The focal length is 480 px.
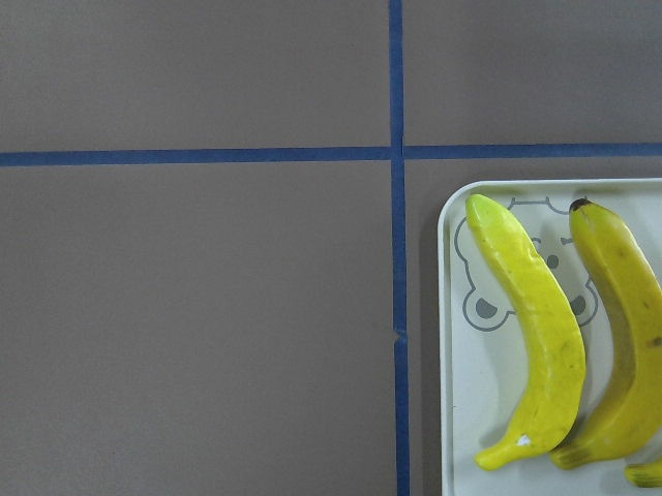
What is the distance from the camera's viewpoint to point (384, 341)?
0.359 m

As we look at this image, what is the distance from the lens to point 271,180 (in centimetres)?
35.3

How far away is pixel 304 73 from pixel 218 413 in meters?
0.259

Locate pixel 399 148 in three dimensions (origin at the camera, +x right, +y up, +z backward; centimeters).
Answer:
(5.0, 7.6, -35.5)

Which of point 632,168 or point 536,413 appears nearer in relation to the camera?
point 536,413

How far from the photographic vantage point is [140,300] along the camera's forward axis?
1.159 ft

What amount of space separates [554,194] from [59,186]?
0.364 meters

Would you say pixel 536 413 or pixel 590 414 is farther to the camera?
pixel 590 414

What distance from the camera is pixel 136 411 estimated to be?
1.167 feet

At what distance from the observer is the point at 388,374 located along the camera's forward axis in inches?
14.18

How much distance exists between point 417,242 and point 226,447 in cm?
20.9

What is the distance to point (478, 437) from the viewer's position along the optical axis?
14.25 inches

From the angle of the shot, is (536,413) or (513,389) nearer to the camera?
(536,413)

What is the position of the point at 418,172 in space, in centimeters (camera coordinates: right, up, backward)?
(6.4, 5.8, -35.6)

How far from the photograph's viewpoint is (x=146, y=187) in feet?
1.151

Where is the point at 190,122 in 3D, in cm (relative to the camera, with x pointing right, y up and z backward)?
(-10.2, 9.3, -35.0)

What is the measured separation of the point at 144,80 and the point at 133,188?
79 millimetres

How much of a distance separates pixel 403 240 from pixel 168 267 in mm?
175

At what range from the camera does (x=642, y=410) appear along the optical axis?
33.6 cm

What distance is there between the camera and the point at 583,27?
35.5cm

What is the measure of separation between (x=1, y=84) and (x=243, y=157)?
18.2cm
